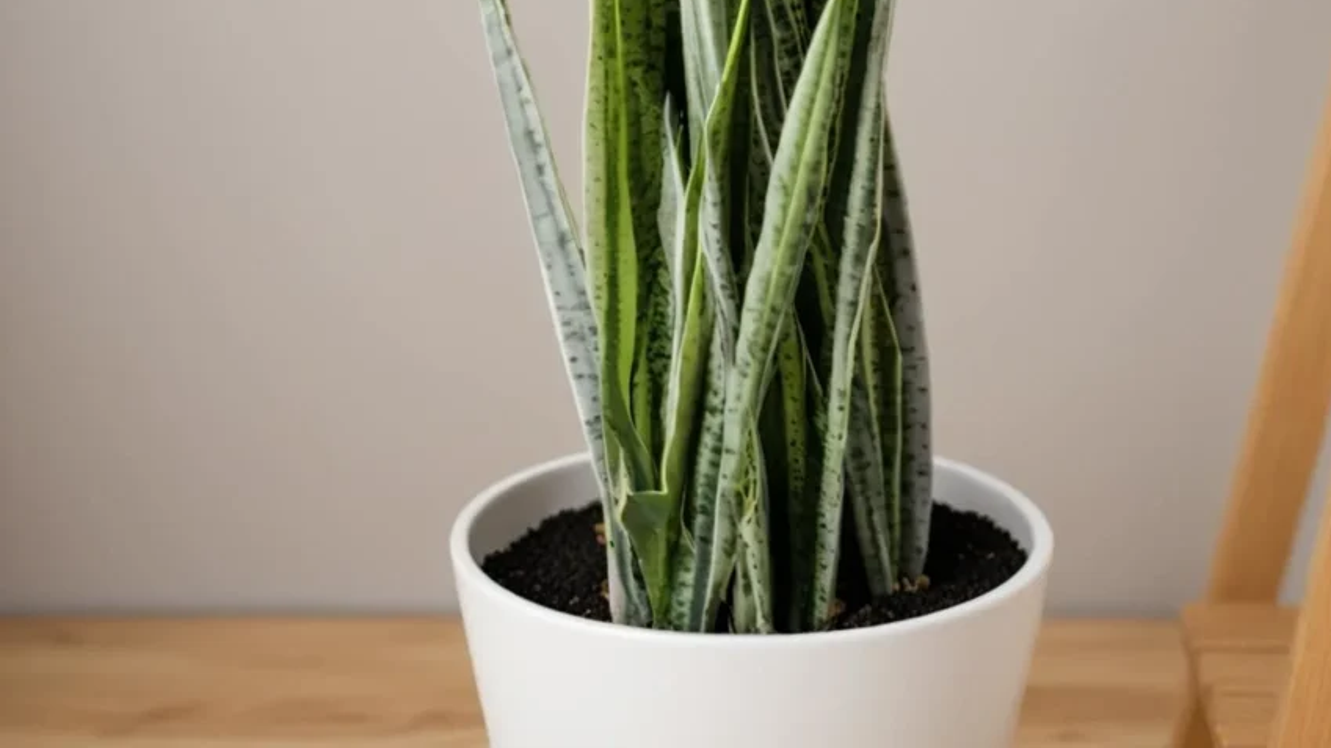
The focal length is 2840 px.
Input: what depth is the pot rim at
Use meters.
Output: 1.11
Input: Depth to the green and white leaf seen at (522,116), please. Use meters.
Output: 1.16
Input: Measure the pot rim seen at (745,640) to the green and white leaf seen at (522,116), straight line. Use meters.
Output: 0.23
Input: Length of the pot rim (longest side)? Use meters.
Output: 0.24
